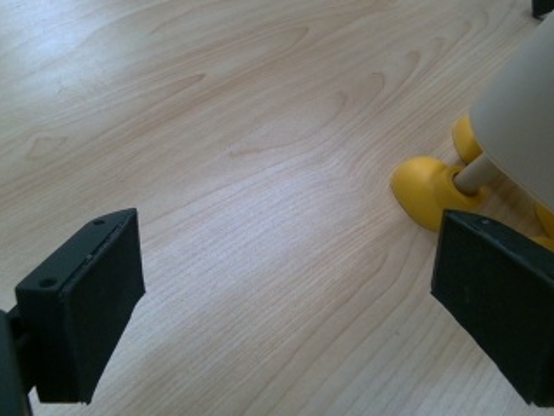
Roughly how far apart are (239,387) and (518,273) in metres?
0.120

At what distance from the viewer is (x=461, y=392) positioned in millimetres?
181

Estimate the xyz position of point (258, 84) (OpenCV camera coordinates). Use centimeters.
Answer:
(-1.2, -7.9, 24.0)

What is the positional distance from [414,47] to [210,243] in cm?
23.6

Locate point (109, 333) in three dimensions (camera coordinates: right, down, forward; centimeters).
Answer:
(-3.6, 2.7, 7.8)

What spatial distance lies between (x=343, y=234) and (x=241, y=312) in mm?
70

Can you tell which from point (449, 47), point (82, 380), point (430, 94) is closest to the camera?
point (82, 380)

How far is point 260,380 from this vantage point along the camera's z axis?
0.159 m

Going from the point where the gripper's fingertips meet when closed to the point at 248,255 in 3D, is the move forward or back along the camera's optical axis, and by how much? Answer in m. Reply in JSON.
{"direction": "forward", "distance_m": 0.071}

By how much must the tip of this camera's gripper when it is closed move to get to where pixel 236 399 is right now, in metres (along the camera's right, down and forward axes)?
(-0.020, 0.072, 0.040)

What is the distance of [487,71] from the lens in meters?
0.315

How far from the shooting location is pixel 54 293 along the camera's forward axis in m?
0.061

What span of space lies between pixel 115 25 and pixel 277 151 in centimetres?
13.5

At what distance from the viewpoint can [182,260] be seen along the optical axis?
0.571ft

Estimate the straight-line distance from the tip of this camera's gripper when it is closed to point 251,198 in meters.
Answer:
0.089

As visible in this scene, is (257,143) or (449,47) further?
(449,47)

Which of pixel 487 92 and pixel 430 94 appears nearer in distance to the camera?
pixel 487 92

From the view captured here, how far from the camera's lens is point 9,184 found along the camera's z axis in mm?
168

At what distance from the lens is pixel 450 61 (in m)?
0.307

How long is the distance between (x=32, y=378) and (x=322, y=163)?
18.3 cm

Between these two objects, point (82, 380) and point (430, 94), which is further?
point (430, 94)

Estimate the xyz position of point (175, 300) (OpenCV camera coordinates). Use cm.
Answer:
(-4.5, 4.1, 16.5)

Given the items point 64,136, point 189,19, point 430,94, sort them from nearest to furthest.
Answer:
point 64,136
point 189,19
point 430,94

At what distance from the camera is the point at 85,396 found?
6.8 cm

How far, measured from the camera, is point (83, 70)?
0.688 feet

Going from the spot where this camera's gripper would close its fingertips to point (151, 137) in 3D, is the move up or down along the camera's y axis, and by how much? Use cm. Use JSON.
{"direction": "up", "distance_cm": 4.5}

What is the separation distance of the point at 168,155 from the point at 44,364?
146mm
